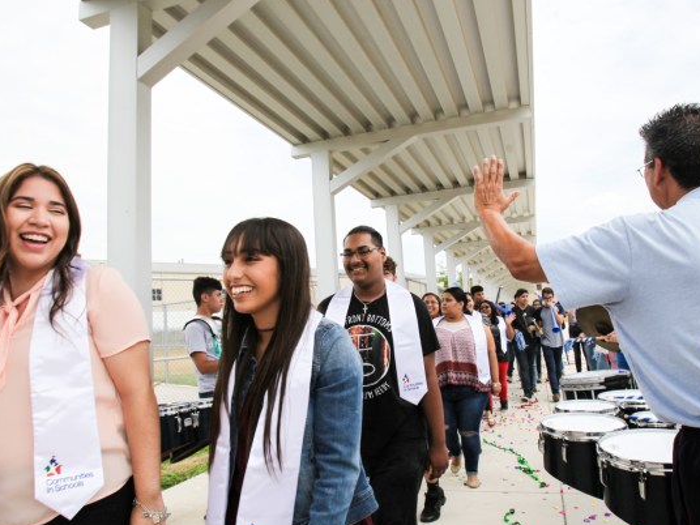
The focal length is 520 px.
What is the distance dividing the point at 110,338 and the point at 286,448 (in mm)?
654

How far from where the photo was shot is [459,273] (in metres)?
27.0

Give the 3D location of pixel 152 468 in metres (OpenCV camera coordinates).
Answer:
(-0.61, 0.64, 1.66)

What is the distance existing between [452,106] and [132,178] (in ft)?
19.4

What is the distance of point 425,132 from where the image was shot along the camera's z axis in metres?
9.52

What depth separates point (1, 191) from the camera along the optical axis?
1.77 m

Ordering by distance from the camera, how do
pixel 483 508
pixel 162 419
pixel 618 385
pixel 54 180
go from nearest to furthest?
pixel 54 180
pixel 162 419
pixel 483 508
pixel 618 385

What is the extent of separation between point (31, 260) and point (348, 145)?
27.5ft

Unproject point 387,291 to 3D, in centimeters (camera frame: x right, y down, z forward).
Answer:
(24, 18, 326)

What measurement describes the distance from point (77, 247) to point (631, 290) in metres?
1.89

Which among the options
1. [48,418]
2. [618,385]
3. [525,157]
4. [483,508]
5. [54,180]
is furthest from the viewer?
[525,157]

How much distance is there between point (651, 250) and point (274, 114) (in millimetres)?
7954

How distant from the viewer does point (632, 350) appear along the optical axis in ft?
5.57

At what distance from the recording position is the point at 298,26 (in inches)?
259

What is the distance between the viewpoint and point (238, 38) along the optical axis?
6.70 meters

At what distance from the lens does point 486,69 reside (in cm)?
810

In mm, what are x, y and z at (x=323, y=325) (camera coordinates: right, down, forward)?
(-89, 216, 1787)

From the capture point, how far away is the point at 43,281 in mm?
1728

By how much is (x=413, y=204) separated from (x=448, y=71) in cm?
707

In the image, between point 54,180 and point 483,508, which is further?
point 483,508

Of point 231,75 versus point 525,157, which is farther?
point 525,157

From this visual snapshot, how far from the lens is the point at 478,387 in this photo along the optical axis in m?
5.10
